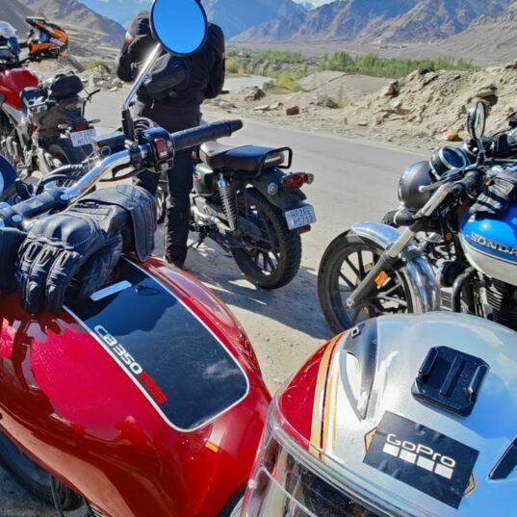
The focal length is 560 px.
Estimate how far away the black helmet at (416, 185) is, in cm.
281.8
